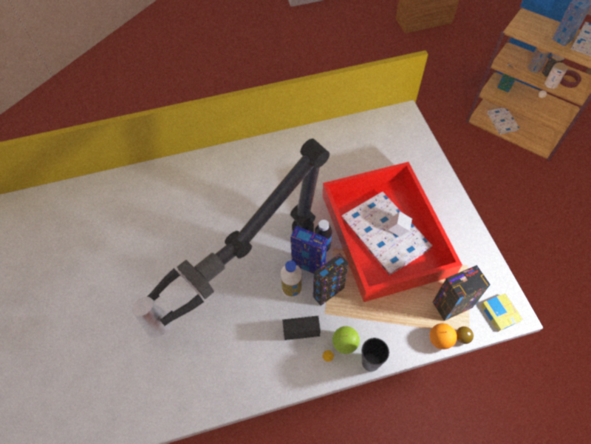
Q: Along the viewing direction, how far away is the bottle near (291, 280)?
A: Around 138 centimeters.
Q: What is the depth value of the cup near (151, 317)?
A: Around 126 centimeters.
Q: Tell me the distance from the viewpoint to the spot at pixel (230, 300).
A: Around 148 centimeters.
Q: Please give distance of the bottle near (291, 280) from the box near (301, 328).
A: Around 14 centimeters.
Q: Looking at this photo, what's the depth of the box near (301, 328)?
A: Around 137 centimeters.
